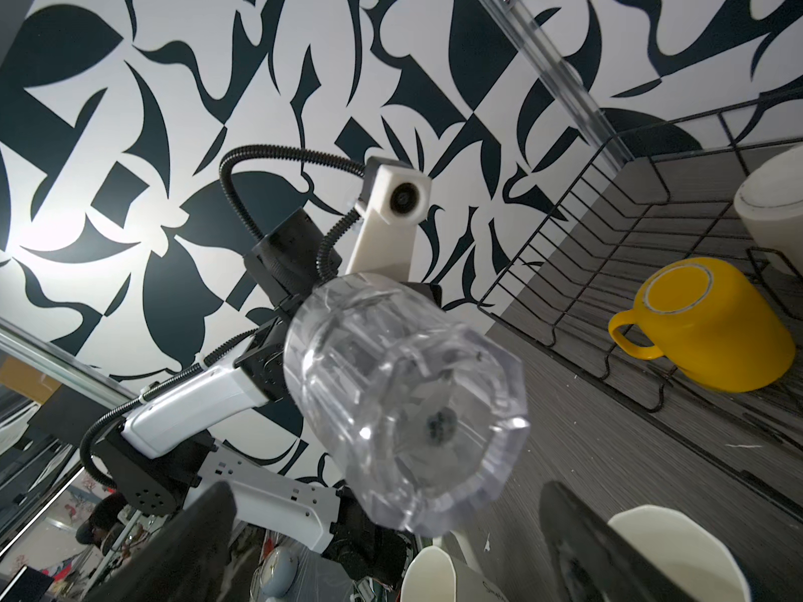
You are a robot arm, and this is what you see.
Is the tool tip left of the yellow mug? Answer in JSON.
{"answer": true}
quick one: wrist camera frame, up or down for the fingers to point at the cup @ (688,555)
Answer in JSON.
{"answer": "down"}
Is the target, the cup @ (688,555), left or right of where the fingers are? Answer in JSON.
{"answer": "right"}
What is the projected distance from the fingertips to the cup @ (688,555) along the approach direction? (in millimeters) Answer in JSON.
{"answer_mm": 71}
